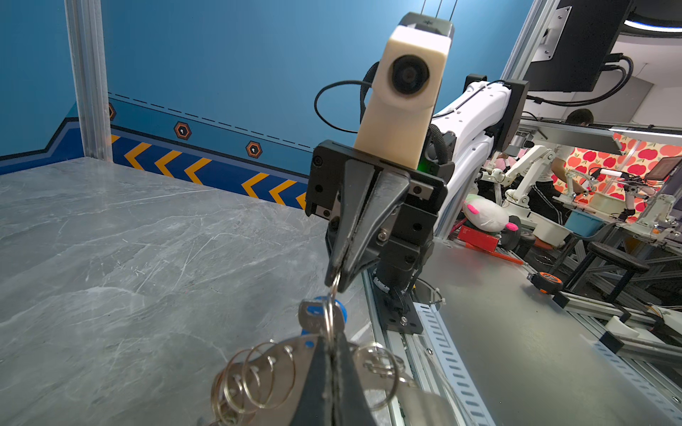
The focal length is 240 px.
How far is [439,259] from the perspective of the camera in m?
0.62

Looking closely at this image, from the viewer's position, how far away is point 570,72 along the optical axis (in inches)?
23.87

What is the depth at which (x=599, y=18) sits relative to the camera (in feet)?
1.80

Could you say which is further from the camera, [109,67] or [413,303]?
[109,67]

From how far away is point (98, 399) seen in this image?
208 millimetres

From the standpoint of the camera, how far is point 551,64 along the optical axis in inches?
25.58

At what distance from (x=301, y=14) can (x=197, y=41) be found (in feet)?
0.87

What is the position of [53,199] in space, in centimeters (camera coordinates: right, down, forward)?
(-49.9, -1.5, 42.7)

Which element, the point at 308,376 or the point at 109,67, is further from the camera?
the point at 109,67

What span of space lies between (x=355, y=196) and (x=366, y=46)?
1.926ft

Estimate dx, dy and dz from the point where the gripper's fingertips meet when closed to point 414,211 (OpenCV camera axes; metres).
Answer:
(0.061, -0.049, 0.082)

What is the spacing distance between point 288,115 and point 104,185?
0.43m

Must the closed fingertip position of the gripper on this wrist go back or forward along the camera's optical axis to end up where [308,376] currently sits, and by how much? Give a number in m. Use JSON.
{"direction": "back", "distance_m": 0.023}

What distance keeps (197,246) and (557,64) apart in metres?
0.96

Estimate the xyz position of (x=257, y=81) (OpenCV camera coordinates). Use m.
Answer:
(-0.193, -0.309, 0.619)

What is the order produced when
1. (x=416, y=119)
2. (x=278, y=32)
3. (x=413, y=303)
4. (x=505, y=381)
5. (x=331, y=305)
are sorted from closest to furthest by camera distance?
(x=331, y=305) < (x=416, y=119) < (x=505, y=381) < (x=413, y=303) < (x=278, y=32)

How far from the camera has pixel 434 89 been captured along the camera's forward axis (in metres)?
0.13

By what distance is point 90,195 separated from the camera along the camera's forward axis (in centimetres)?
46.7

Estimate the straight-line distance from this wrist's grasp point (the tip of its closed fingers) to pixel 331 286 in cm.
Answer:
2.8

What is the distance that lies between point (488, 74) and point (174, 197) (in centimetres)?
82.6

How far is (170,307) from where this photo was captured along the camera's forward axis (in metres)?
0.30

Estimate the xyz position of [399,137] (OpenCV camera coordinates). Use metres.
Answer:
(0.048, -0.047, 0.169)

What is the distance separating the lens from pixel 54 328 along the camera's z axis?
0.25m

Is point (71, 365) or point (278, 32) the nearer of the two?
point (71, 365)

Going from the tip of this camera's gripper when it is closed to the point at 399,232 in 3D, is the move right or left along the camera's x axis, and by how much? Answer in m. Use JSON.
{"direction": "right", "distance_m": 0.053}

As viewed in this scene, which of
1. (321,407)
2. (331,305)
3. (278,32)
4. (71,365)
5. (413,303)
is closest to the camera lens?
(321,407)

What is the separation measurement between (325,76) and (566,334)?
2.461ft
